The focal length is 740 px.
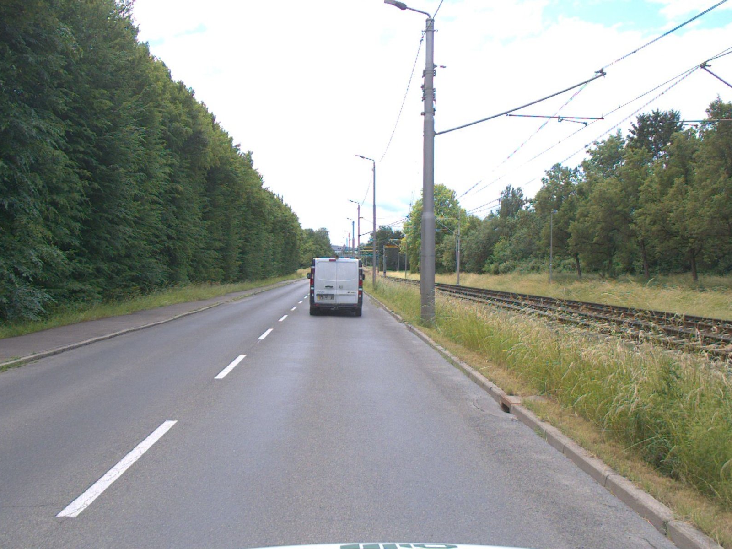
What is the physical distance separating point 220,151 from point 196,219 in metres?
6.11

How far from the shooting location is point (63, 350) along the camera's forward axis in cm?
1453

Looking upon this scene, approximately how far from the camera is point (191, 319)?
82.2ft

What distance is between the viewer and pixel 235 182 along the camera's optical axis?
176 ft

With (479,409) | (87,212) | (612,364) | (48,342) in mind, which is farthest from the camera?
(87,212)

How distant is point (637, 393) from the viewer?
5798mm

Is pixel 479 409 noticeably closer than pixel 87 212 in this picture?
Yes

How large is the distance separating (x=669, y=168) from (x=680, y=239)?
465 cm

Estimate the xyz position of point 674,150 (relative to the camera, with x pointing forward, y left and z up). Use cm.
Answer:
(4746, -1978, 759)

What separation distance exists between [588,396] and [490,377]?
8.26 feet

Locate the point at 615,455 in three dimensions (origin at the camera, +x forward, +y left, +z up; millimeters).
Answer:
(5965, -2008, -1390)

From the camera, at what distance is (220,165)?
51277 mm

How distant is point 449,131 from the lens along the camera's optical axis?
21822mm

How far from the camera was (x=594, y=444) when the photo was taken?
6323 millimetres

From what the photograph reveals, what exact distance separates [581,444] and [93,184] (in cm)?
2320

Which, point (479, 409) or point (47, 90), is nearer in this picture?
point (479, 409)

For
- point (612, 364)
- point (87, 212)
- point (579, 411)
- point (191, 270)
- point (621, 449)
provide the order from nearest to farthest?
point (621, 449)
point (612, 364)
point (579, 411)
point (87, 212)
point (191, 270)

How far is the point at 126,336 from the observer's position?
1842 centimetres

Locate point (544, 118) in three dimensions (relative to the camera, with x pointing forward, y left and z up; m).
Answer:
(22.00, -5.30, 4.42)

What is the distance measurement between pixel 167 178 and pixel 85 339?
17.8 meters

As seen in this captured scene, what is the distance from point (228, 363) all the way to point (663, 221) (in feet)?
138

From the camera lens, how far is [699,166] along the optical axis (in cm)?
4117

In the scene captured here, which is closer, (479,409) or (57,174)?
(479,409)
